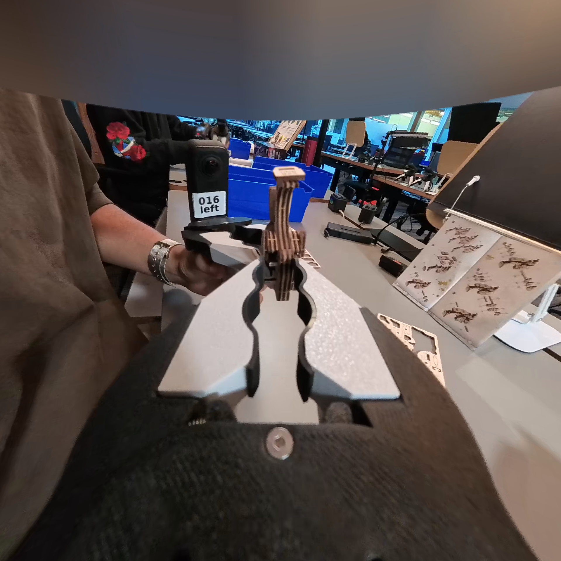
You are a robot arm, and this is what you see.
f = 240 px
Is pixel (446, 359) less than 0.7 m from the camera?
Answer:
Yep.
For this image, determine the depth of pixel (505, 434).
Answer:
Around 0.255 m.
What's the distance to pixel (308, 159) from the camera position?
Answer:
That's 1.182 m.
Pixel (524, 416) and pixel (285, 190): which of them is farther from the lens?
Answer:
pixel (524, 416)
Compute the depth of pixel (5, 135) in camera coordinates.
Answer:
Somewhere near 0.160 m.
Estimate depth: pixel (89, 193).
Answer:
Pixel (89, 193) sits about 0.296 m away.
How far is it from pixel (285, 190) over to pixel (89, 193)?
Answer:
Estimated: 0.294 m.
